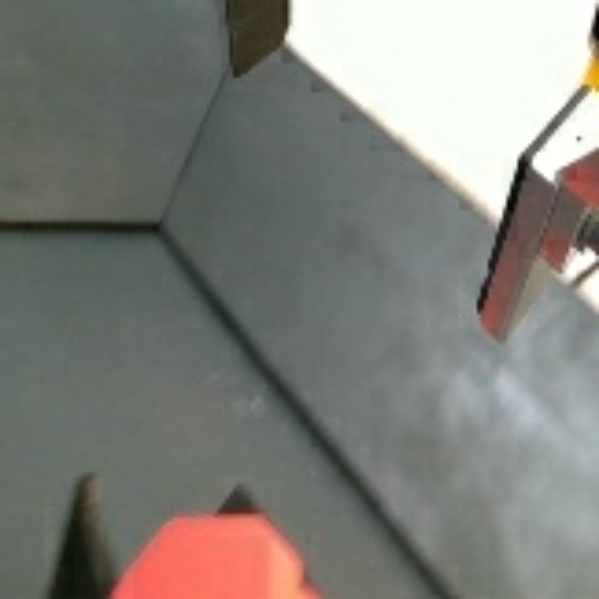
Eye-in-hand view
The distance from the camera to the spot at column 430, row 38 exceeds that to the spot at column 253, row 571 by 0.418 meters.
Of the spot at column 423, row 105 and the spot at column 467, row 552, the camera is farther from the spot at column 423, row 105.
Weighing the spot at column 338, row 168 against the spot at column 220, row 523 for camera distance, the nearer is the spot at column 220, row 523.
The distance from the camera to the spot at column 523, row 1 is 0.546 meters.
